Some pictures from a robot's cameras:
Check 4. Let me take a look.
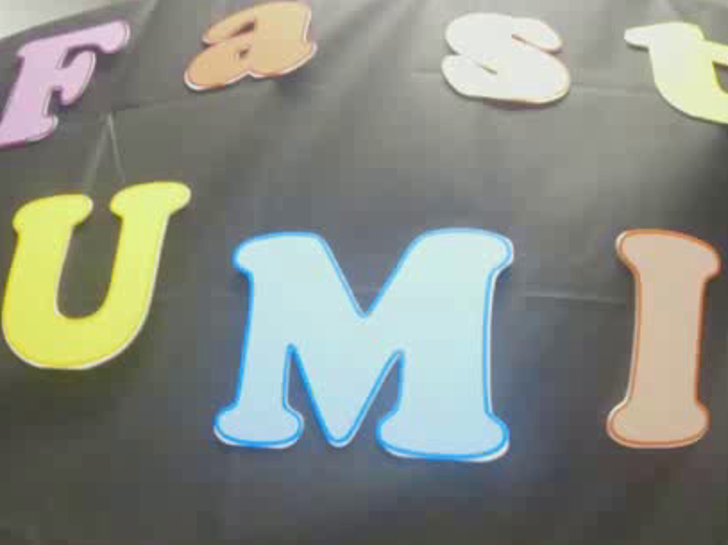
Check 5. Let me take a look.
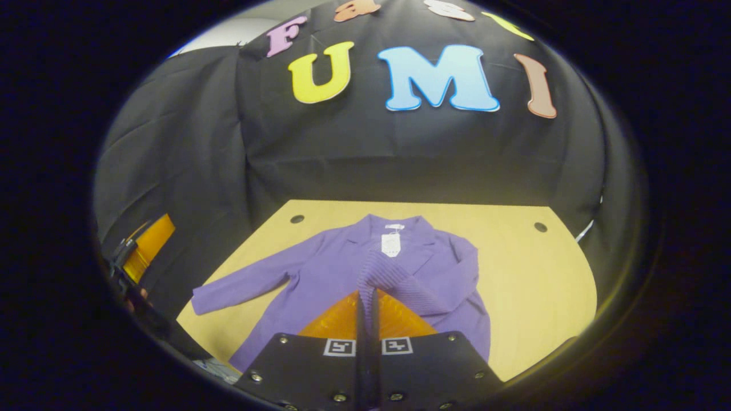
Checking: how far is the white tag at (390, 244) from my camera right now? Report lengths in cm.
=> 44.3 centimeters, roughly.
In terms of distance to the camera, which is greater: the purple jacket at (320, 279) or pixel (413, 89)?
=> I'd go with pixel (413, 89).
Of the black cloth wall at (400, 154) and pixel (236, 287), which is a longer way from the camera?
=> The black cloth wall at (400, 154).
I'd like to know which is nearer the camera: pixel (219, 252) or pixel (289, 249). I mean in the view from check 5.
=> Pretty sure it's pixel (289, 249).
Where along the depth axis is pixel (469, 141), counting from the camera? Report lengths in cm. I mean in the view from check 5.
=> Looks like 45.8 centimeters.
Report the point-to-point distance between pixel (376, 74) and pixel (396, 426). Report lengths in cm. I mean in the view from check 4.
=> Close to 58.2 centimeters.
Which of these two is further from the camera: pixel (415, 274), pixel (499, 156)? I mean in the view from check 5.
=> Pixel (499, 156) is the farther one.
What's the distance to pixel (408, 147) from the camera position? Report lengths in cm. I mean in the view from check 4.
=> Close to 76.6 centimeters.
